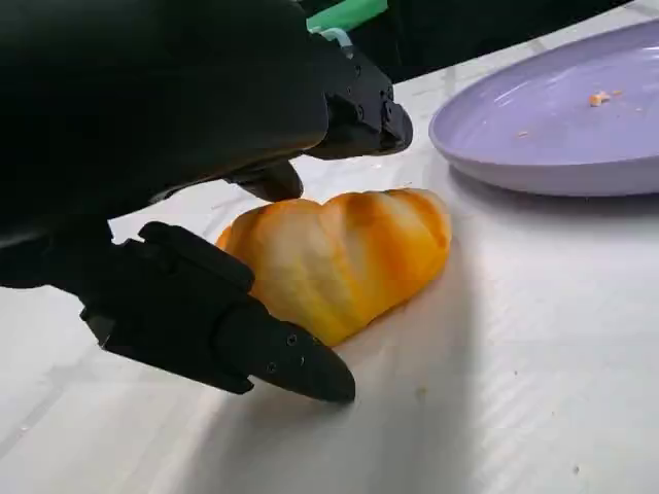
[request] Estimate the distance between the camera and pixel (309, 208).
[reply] 150 mm
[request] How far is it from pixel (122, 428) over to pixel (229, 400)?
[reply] 49 mm
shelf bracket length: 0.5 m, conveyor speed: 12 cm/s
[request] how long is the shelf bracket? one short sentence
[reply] The shelf bracket is 0.5 m long.
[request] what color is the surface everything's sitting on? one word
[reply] White
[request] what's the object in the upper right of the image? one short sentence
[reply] It's a purple plate with a few crumbs on it.
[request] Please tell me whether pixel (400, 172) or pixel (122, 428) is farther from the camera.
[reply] pixel (400, 172)
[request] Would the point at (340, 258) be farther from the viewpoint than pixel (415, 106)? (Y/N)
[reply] N
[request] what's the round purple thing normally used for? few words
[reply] serving or holding food
